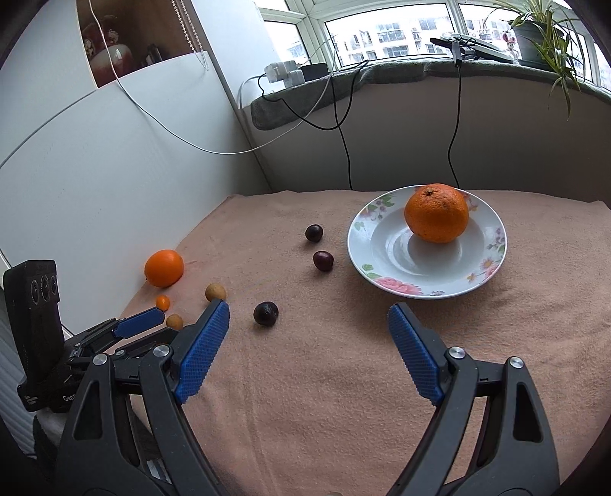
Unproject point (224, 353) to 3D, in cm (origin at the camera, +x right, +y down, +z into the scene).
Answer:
(-9.0, 12.3, 22.5)

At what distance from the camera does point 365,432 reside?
12.7 centimetres

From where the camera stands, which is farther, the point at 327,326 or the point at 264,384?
the point at 327,326

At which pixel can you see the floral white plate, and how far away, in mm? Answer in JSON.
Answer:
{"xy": [386, 275], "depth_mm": 218}

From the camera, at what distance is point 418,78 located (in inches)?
12.33

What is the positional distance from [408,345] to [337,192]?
1.128 feet

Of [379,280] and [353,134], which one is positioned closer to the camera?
[379,280]

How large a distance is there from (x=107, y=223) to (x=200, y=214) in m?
0.220

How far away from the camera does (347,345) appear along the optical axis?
0.636 feet

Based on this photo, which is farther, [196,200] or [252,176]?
[252,176]

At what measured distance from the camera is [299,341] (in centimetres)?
21.4

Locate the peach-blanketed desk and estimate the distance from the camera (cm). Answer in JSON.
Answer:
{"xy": [325, 381], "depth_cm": 17.3}

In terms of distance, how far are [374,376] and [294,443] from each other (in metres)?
0.087

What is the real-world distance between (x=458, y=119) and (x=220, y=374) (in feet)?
1.711

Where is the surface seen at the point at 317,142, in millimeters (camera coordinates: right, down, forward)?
(24, -223, 501)

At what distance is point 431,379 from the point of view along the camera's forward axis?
0.060 meters

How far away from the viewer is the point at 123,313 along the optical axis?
32.8cm

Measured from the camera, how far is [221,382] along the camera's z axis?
19.7 centimetres

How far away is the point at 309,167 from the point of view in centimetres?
55.9
